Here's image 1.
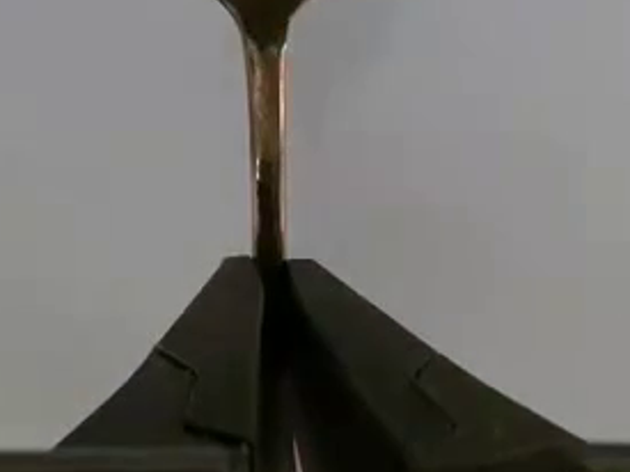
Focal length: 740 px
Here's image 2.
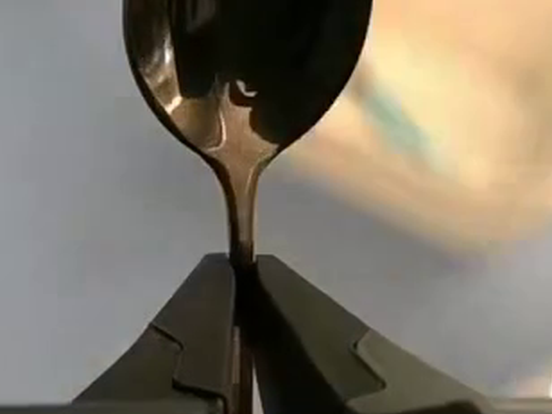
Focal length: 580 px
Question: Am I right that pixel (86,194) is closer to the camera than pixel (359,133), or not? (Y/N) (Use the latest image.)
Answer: Y

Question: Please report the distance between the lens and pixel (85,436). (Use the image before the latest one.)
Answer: approximately 2.3 inches

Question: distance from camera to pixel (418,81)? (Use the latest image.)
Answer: approximately 14.4 inches

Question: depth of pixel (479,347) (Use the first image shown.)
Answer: approximately 6.4 inches

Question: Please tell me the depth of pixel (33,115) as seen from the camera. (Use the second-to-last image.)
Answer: approximately 6.3 inches

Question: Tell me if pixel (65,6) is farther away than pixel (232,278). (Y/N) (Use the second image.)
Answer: Y

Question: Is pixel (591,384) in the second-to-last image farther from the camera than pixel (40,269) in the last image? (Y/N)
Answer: N

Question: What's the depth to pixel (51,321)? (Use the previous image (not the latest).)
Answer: approximately 6.2 inches

